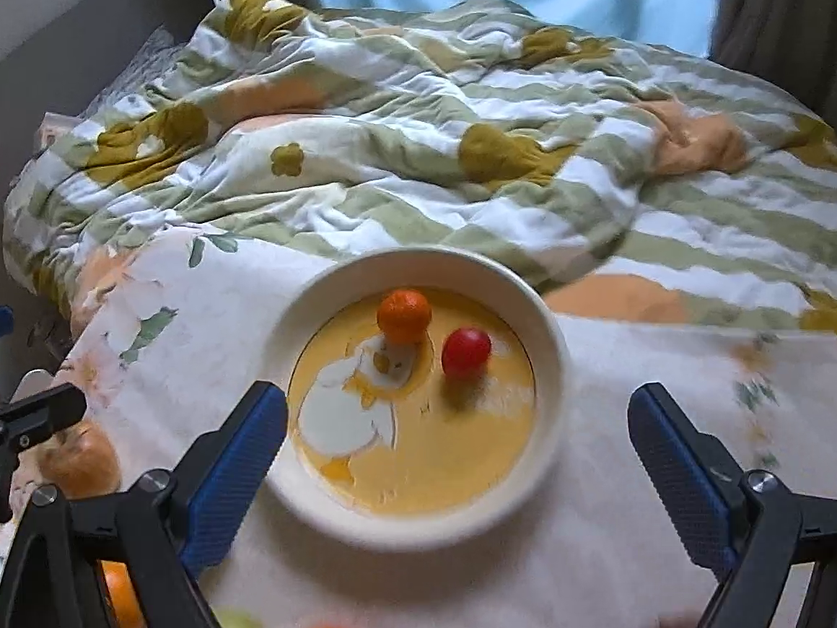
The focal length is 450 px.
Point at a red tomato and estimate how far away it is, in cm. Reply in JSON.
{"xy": [467, 348], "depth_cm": 26.5}
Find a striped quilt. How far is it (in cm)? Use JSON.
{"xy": [643, 182], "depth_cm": 64.7}
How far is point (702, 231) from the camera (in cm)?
59.9
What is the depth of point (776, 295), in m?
0.442
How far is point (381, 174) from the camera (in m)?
0.701
